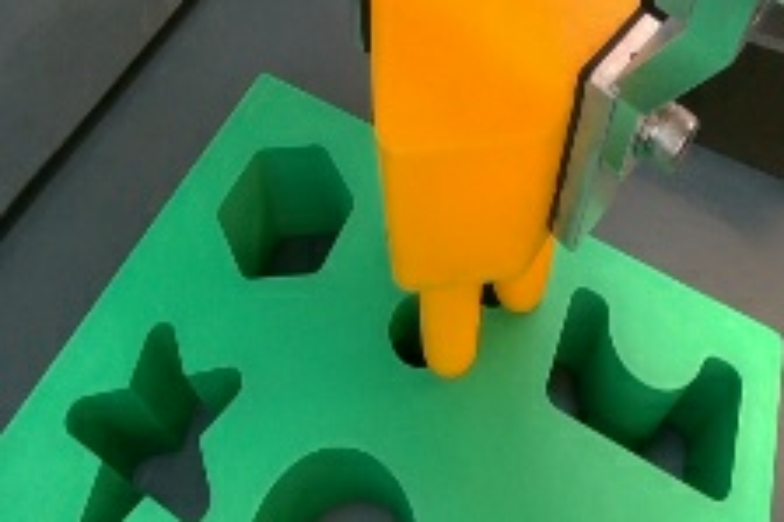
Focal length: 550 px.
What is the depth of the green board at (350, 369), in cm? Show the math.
Real size: about 25.3 cm
Endpoints: (50, 369), (778, 369)
Size in the image = 778 - 50 = 728 px
Distance = focal length * real size / size in the image = 550 * 25.3 / 728 = 19.1 cm
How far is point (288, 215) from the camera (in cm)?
26.1
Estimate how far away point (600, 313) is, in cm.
20.8
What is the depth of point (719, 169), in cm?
29.6
